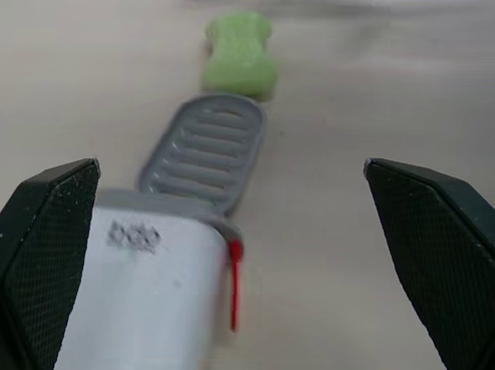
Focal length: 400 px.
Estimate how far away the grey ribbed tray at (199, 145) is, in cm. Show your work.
Real size ≈ 5.6 cm
Edge pixels: (163, 134), (254, 163)
Size in pixels = √((254 − 163)² + (163 − 134)²) = 96 px
Distance = focal length × real size / size in pixels = 400 × 5.6 / 96 = 23.3 cm
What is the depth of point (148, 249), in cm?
15.1
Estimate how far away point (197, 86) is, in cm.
27.9
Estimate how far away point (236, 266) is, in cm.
17.2
